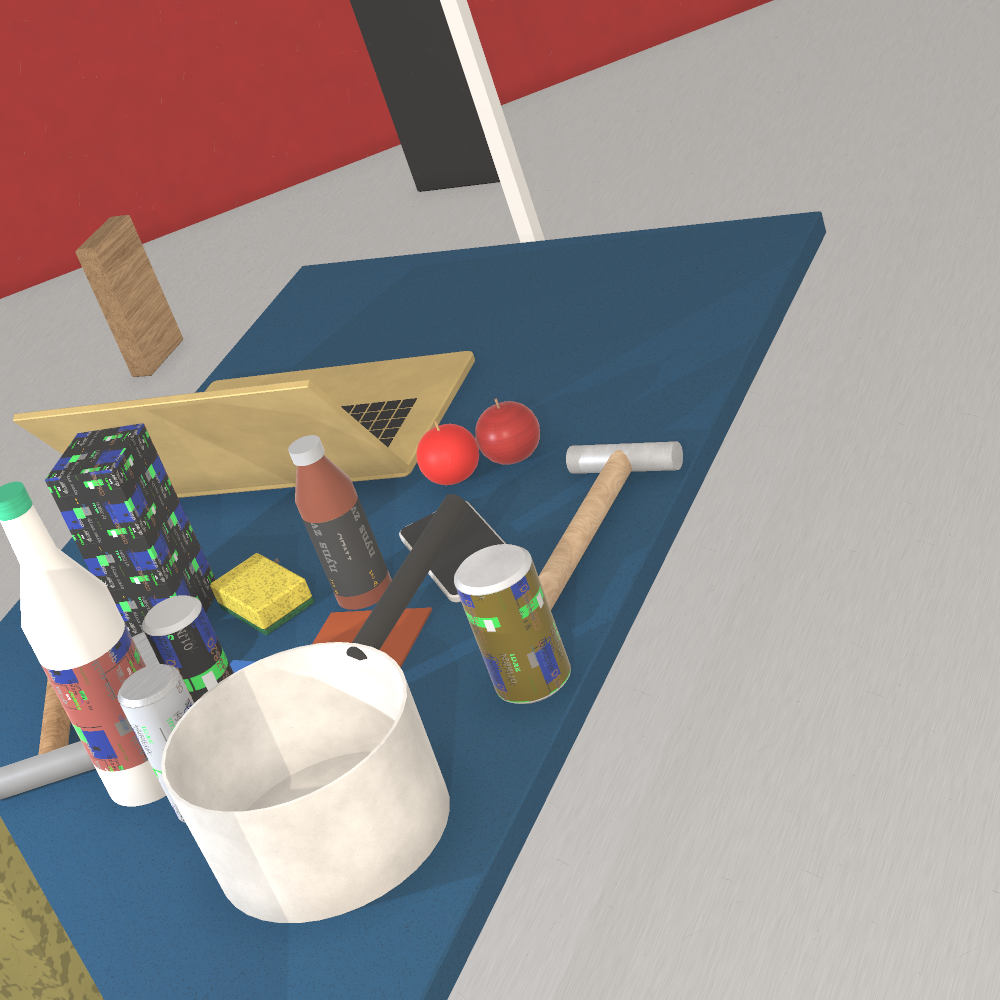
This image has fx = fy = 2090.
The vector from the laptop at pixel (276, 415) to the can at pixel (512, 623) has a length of 43 cm.
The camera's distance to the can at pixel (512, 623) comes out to 168 cm.
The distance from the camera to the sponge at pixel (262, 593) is 194 cm.
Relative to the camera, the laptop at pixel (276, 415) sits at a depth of 199 cm.
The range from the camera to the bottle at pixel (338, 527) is 188 cm.
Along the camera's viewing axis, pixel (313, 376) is 233 cm out.
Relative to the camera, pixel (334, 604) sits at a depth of 194 cm.
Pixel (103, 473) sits 188 cm from the camera.
